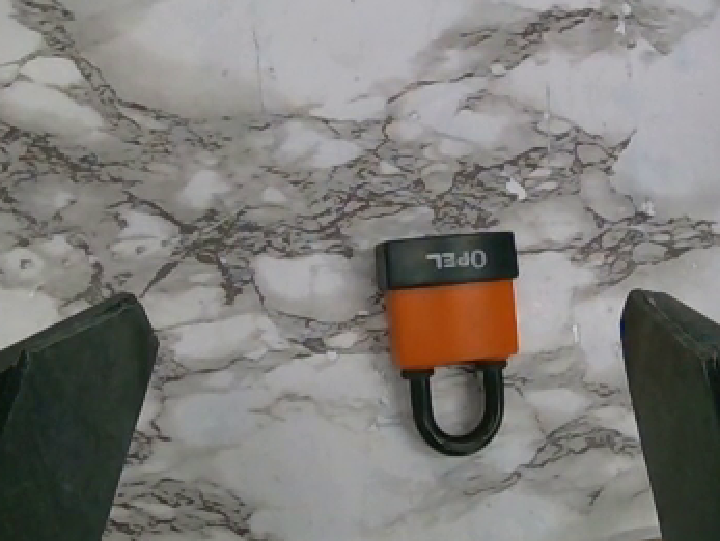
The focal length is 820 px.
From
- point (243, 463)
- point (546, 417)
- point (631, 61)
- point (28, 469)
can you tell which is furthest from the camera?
point (631, 61)

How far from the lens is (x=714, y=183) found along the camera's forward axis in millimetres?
317

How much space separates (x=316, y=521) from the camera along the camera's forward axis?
10.46 inches

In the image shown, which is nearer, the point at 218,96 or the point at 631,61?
the point at 218,96

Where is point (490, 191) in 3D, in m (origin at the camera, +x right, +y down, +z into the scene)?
(0.048, -0.029, 0.295)

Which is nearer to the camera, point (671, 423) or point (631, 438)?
point (671, 423)

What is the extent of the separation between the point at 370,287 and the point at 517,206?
0.210 feet

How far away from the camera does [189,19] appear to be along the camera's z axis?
280 millimetres

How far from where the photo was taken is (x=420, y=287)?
0.262 metres

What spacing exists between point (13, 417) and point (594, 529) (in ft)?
0.758

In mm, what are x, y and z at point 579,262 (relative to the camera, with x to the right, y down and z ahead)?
(82, -3, 298)

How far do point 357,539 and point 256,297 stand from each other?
84 mm

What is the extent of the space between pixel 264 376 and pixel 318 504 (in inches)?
1.74

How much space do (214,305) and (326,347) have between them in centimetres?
3.9

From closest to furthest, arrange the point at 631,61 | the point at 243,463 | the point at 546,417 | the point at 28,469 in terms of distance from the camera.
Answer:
the point at 28,469 < the point at 243,463 < the point at 546,417 < the point at 631,61

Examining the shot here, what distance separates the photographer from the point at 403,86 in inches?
11.58

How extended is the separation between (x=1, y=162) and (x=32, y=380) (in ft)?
0.572

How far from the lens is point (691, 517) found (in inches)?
4.49

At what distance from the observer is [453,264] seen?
0.262m

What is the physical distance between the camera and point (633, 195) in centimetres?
30.8

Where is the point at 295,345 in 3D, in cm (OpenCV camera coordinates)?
(-2.1, 2.4, 27.2)

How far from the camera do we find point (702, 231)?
1.024 feet
